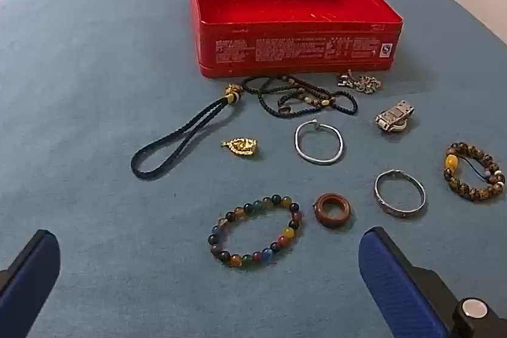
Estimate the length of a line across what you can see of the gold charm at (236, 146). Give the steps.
Physical size ≈ 3.3 cm
Edges: (221, 145), (258, 148)
Size in the image = √((258 − 221)² + (148 − 145)²) = 37 px
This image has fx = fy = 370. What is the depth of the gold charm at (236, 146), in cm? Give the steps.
Depth = focal length × physical size ÷ size in the image = 370 × 3.3 ÷ 37 = 33.0 cm
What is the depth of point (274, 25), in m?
0.375
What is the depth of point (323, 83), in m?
0.403
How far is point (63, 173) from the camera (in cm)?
31.0
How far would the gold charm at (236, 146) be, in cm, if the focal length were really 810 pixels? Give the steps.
Depth = focal length × physical size ÷ size in the image = 810 × 3.3 ÷ 37 = 72.2 cm
